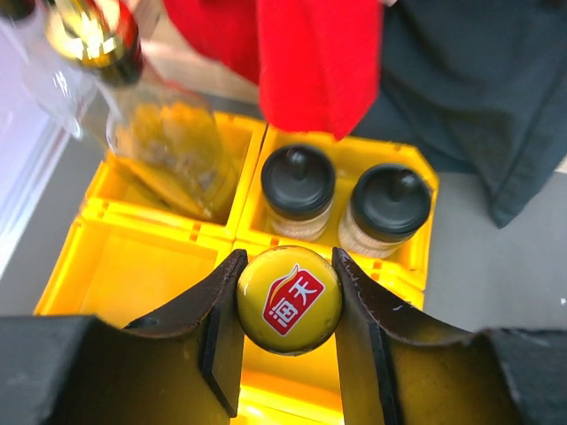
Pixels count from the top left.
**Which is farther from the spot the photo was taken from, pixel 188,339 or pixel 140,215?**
pixel 140,215

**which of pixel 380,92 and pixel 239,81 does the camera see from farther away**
pixel 239,81

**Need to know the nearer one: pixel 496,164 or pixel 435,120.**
pixel 496,164

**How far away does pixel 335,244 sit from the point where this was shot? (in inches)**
approximately 14.4 inches

